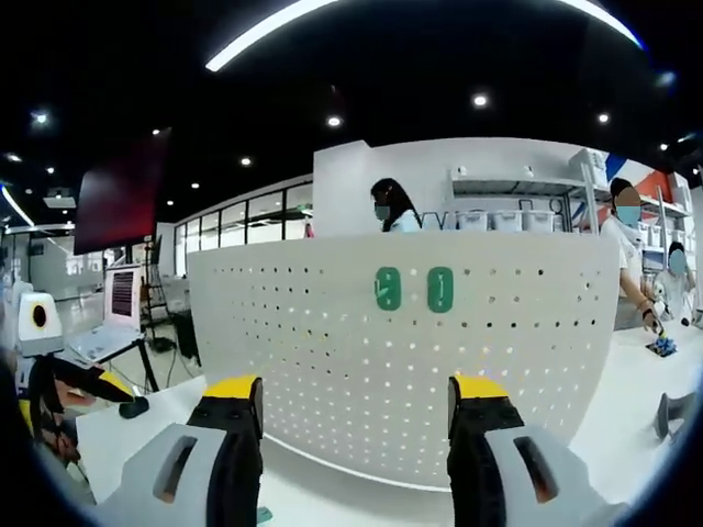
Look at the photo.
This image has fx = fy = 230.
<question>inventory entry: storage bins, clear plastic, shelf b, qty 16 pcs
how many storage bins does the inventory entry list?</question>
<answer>it lists 16 pcs.</answer>
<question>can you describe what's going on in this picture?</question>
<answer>a wide fisheye view of a bright workspace with a black ceiling, where two yellow-tipped gripper fingers face a white board with two green pieces on it and a few people are around in the background.</answer>
<question>Hey, which is nearer the camera, point 489,418 or the upright white perforated pegboard at 330,363?</question>
<answer>Should be point 489,418.</answer>
<question>Answer this for the image: point 179,253 closer to the camera than point 182,317? True or false?</question>
<answer>false</answer>
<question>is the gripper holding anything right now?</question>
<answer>no, nothing</answer>
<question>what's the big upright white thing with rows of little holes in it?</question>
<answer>a pegboard</answer>
